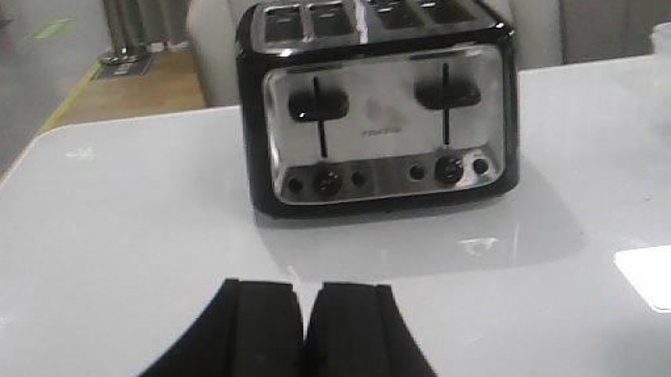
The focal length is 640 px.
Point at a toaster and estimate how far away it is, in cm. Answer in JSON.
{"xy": [378, 93], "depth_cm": 57.3}
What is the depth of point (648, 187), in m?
0.630
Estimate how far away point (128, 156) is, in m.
0.821
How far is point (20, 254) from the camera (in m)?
0.642
